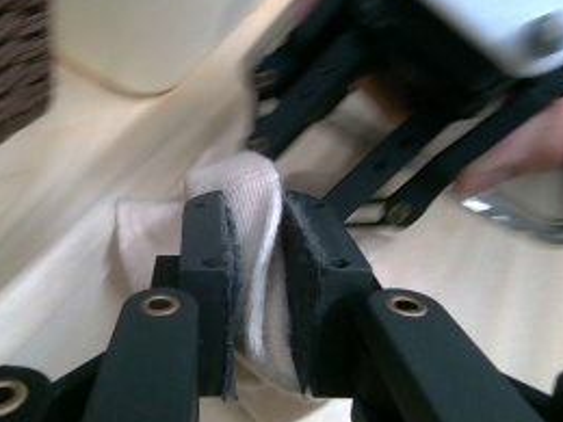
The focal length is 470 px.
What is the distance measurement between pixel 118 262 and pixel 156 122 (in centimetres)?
7.8

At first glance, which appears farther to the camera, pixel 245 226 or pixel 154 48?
pixel 154 48

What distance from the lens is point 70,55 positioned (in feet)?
0.698

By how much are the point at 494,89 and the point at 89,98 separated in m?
0.168

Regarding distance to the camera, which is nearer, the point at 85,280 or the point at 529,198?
the point at 85,280

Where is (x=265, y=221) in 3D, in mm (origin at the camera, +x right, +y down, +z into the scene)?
(-4, 3, 117)

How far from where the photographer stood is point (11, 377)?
5.5cm

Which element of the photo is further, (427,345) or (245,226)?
(245,226)

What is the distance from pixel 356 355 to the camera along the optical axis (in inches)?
3.21

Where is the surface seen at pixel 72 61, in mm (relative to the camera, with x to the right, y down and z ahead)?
(-102, -73, 215)

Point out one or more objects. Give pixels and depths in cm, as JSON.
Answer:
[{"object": "cloth", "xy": [250, 187], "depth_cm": 13.1}]

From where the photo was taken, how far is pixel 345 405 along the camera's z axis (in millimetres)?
174

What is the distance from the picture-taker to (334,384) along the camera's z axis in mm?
84

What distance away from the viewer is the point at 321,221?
0.324 feet

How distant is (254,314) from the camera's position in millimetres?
96

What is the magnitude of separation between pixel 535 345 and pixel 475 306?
0.029m

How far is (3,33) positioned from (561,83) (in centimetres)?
17.6

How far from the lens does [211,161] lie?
0.217m
